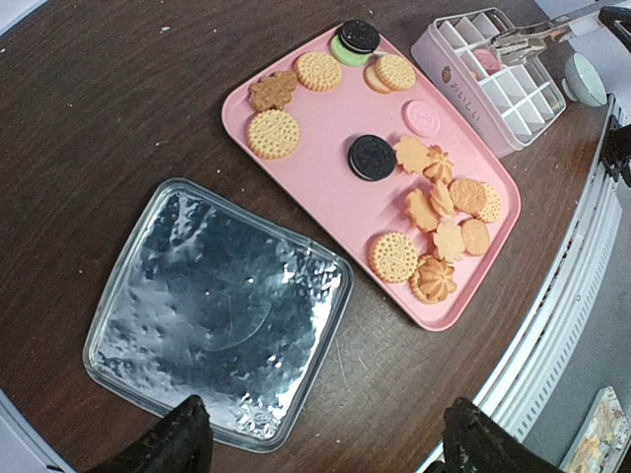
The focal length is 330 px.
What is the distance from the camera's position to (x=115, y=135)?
0.250 meters

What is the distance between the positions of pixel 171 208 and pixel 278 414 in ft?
0.644

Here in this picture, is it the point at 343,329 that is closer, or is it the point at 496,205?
the point at 343,329

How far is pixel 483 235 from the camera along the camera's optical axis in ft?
1.102

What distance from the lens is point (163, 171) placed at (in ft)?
0.852

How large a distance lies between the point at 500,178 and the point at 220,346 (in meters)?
0.360

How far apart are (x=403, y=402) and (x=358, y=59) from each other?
0.359 metres

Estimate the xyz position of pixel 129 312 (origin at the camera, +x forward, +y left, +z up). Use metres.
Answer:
(0.234, 0.157, -0.054)

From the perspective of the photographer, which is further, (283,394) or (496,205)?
(496,205)

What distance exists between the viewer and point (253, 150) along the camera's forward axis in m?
0.275

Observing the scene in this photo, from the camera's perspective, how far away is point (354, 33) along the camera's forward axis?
310 millimetres

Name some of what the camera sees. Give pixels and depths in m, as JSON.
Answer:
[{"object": "foil tray", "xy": [217, 305], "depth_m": 0.258}]

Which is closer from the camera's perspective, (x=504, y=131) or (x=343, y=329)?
(x=343, y=329)

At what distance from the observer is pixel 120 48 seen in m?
0.258

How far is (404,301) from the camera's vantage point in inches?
11.97

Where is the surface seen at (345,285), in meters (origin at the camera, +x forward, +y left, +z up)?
(0.291, -0.019, -0.034)

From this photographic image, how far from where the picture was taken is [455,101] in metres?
0.350

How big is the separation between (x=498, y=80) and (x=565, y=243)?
251 millimetres
